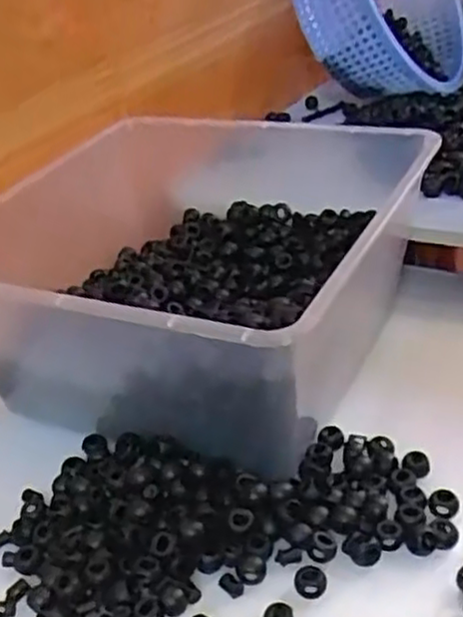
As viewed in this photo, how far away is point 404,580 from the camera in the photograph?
0.400 meters

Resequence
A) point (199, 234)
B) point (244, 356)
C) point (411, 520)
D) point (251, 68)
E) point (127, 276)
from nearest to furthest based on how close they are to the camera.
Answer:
point (244, 356) < point (411, 520) < point (127, 276) < point (199, 234) < point (251, 68)

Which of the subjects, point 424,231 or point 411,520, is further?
point 424,231

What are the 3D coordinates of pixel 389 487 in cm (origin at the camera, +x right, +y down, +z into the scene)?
(9.9, 11.3, 44.7)

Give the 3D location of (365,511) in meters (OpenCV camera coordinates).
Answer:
(0.081, 0.122, 0.427)

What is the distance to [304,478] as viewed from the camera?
44.6 cm

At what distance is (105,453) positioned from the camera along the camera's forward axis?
49.2cm

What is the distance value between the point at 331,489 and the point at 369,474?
0.027 meters

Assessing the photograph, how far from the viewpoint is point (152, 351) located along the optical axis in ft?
1.348

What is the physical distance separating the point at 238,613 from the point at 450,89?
0.721 metres

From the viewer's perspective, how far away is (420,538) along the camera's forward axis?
0.405 meters

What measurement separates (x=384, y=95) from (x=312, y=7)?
0.134 meters

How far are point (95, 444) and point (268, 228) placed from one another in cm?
25.7

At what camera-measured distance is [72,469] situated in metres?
0.483

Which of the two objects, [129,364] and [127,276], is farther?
[127,276]

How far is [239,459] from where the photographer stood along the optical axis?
46.5cm

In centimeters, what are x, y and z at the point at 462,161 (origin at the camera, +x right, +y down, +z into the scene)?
(21.5, -13.5, 69.4)

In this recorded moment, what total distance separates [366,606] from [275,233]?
35.0 cm

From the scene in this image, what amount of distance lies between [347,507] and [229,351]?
0.130 meters

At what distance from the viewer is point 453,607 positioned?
0.388 metres

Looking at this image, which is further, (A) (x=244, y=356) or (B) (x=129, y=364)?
(B) (x=129, y=364)

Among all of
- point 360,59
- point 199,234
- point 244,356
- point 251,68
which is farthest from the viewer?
point 251,68

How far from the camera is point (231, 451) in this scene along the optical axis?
18.19 inches
